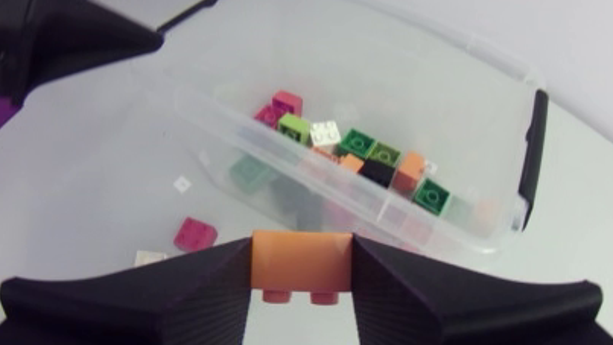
### So is the surface at (224, 265) further from the camera than 4.5 inches, would you say?
No

### So is the surface at (40, 180) further from the camera than 9 inches, would you say?
Yes

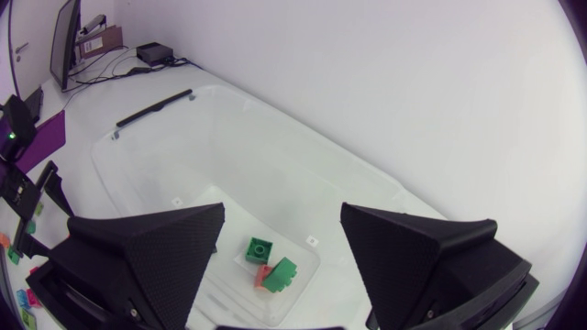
### So is the surface at (304, 263) further from the camera than 6 inches, would you say?
Yes

### So is the surface at (440, 137) further from the camera than 10 inches, would you say?
Yes

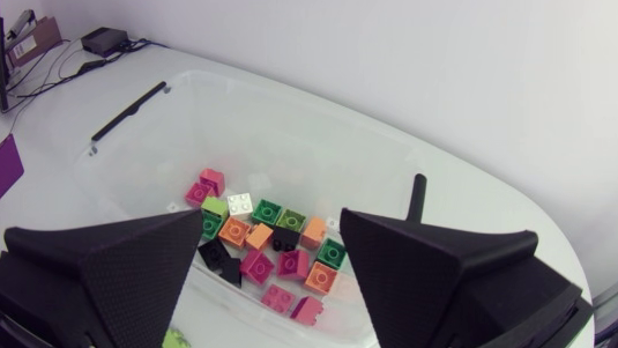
### So is the surface at (217, 202) further from the camera than 8 inches, would you say?
Yes

### So is the surface at (210, 150) further from the camera than 29 inches, would you say?
No

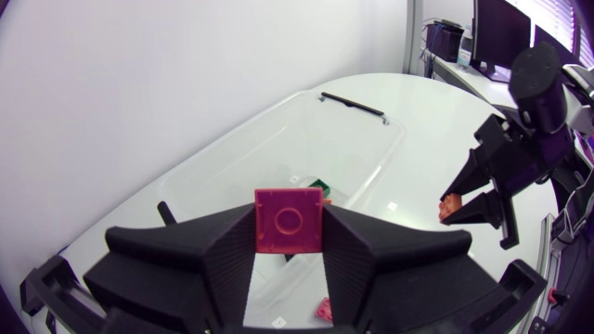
### So is the surface at (317, 304) further from the camera than 6.5 inches, would you say?
Yes

### So is the surface at (459, 162) further from the camera than 10 inches, would you say?
Yes

